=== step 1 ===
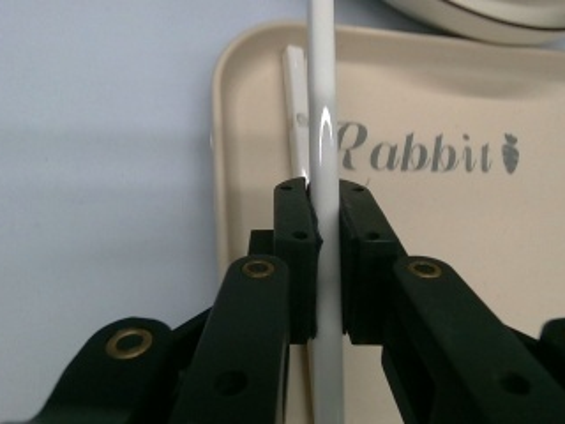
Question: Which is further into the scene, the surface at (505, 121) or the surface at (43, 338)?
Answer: It would be the surface at (505, 121).

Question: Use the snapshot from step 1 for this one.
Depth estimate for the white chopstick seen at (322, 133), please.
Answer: Somewhere near 3.9in.

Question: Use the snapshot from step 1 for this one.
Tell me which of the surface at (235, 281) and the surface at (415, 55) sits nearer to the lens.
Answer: The surface at (235, 281) is closer to the camera.

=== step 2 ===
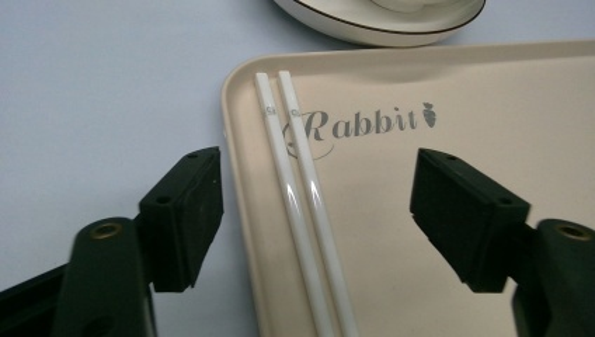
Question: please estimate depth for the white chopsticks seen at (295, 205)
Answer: Looks like 5.6in.

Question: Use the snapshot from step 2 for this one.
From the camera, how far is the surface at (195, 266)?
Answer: About 3.1in from the camera.

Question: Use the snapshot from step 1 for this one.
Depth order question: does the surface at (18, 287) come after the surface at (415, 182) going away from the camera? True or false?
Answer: false

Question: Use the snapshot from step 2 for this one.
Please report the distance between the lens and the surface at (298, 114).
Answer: Roughly 6.6in.

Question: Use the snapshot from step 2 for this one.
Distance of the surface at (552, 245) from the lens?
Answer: Roughly 2.4in from the viewpoint.

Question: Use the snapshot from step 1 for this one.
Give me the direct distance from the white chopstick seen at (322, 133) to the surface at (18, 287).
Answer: Close to 3.6in.

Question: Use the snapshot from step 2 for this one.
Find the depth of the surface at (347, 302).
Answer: Roughly 5.0in.

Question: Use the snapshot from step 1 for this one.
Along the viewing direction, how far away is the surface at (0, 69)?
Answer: Estimated at 5.0in.

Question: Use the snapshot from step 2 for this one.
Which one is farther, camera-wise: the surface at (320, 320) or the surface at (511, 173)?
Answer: That would be the surface at (511, 173).

